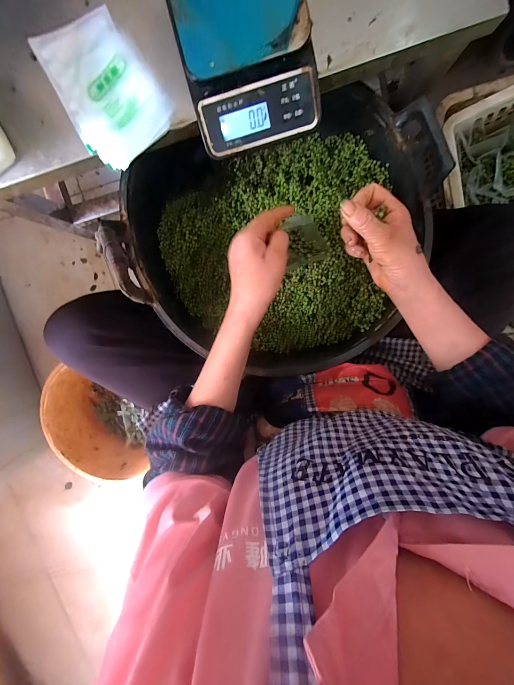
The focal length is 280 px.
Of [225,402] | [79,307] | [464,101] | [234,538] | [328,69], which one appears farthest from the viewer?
[464,101]

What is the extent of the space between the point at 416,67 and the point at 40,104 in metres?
0.602

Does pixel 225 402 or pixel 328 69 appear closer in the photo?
pixel 225 402

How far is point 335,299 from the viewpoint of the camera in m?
0.463

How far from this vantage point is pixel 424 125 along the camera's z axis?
391 millimetres

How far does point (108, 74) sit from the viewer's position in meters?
0.372

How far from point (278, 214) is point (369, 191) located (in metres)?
0.102

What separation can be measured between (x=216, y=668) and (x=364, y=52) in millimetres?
599

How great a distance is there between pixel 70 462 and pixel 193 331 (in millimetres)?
592

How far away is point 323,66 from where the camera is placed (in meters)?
0.368

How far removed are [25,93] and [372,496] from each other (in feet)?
2.084

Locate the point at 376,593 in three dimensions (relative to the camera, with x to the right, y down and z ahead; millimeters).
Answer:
(63, 133, 150)

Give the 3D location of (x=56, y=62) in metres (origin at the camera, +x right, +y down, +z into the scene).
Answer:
(-0.259, -0.361, 0.366)

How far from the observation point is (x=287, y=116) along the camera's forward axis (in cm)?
35.7

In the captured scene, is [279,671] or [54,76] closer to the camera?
[279,671]

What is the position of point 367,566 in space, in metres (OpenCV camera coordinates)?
(0.060, 0.122, 0.155)

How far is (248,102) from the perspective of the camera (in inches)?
13.77

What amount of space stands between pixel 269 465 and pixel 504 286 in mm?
403

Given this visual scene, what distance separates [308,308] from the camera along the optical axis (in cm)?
49.0

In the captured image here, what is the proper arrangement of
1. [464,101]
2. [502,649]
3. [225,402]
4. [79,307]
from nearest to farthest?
[502,649], [225,402], [79,307], [464,101]

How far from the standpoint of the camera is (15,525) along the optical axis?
1.116m

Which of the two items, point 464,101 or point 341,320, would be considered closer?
point 341,320

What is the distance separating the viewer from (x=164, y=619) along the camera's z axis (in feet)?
0.554
